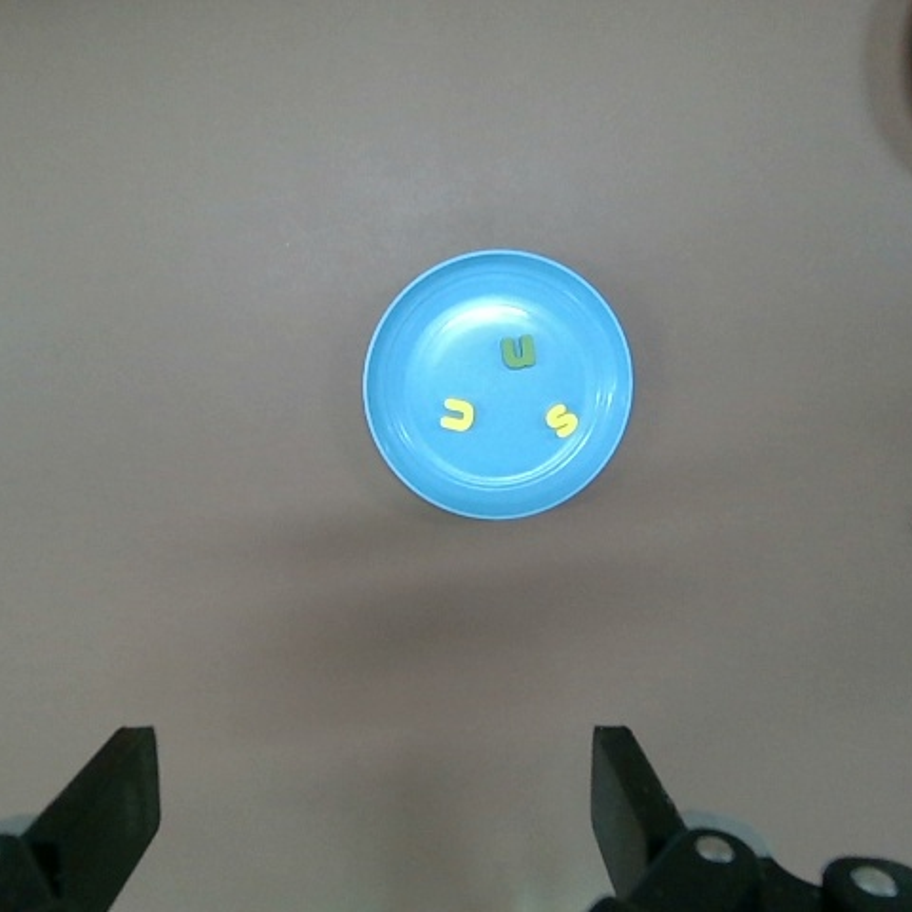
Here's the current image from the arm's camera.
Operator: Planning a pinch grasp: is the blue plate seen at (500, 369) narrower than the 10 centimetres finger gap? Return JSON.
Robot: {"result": false}
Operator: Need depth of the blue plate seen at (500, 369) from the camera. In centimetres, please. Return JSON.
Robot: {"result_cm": 55.8}
